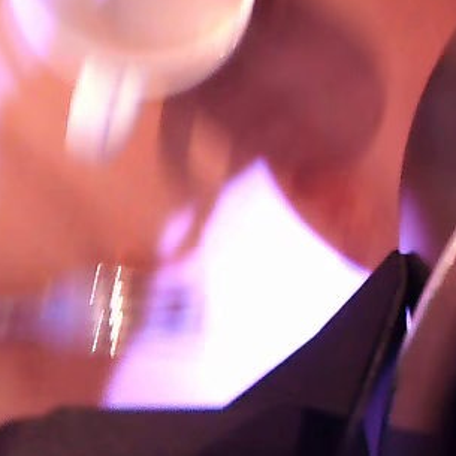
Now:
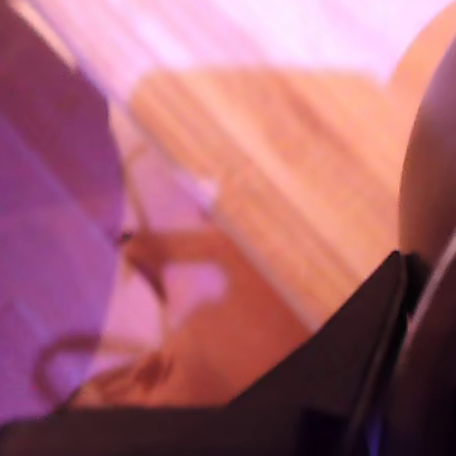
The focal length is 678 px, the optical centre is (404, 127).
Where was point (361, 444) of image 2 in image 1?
on the gripper
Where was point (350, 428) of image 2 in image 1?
on the gripper
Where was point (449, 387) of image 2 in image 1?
on the gripper
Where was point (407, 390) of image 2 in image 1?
on the gripper
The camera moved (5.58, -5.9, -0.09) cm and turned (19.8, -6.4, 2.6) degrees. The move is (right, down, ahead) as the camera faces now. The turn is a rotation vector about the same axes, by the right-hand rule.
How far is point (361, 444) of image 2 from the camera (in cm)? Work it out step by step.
Same point in image 1: it moves with the camera, so can't triangulate
Depth ~ 8.2 cm
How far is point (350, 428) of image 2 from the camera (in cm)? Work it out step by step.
Same point in image 1: it moves with the camera, so can't triangulate
Depth ~ 7.6 cm
